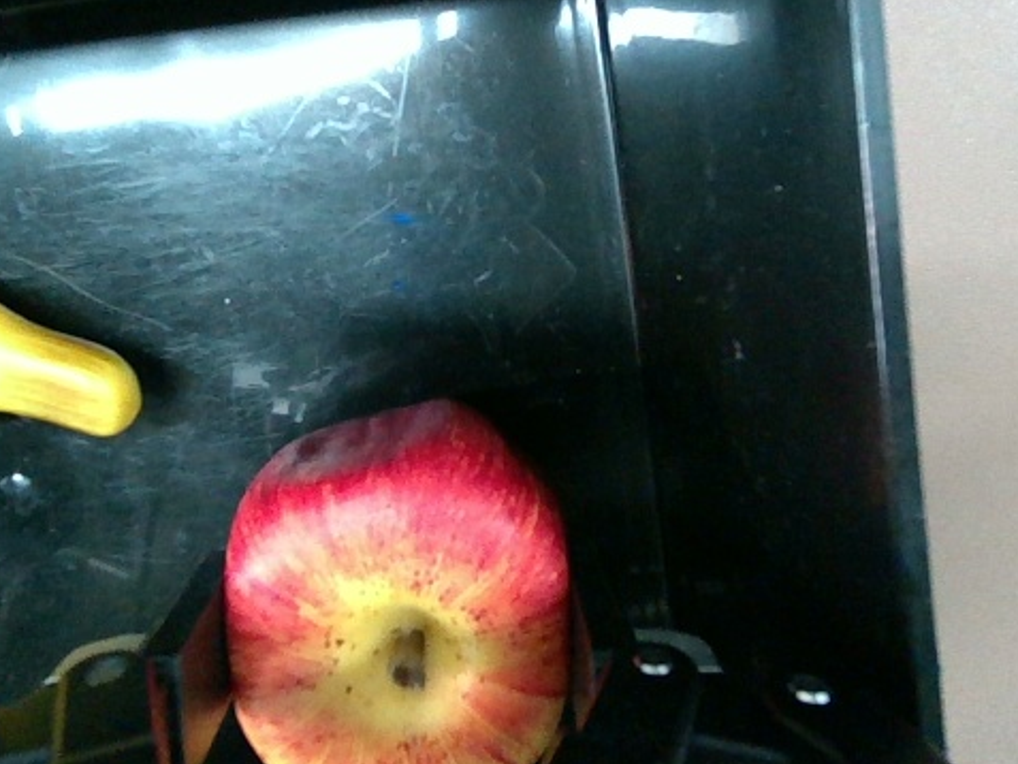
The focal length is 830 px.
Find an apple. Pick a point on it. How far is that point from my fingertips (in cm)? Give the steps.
Where the fingertips would meet: pixel (404, 586), depth: about 16.4 cm
Apple: pixel (395, 575), depth: about 13.2 cm
Ahead = object depth - fingertip depth = 13.2 - 16.4 = -3.2 cm
Right of the fingertips: about 0.1 cm
Down from the fingertips: about -1.4 cm
Straight-line distance = sqrt(ahead^2 + right^2 + down^2) = sqrt((-3.2)^2 + 0.1^2 + (-1.4)^2) = 3.5 cm
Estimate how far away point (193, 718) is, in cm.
12.4
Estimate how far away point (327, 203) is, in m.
0.190
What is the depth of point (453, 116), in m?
0.189
